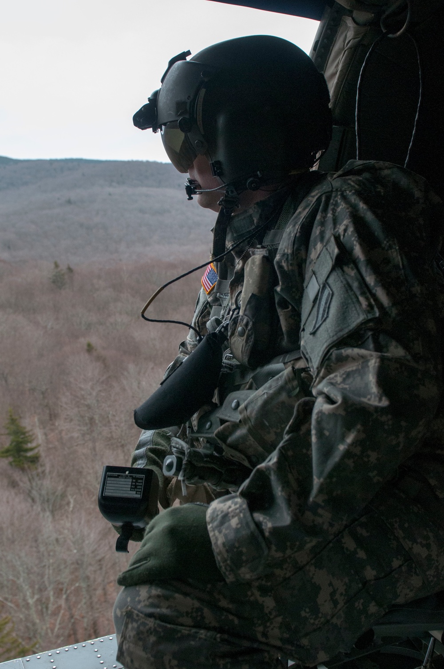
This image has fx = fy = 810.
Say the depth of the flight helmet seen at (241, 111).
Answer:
Roughly 1342 mm from the viewpoint.
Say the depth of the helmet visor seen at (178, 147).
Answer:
Roughly 1421 mm from the viewpoint.
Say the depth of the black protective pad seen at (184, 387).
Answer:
Roughly 1367 mm from the viewpoint.
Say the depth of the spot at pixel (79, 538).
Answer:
Roughly 1976 mm from the viewpoint.
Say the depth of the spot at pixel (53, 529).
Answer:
Roughly 2034 mm from the viewpoint.
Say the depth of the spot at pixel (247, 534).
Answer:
Roughly 1064 mm from the viewpoint.
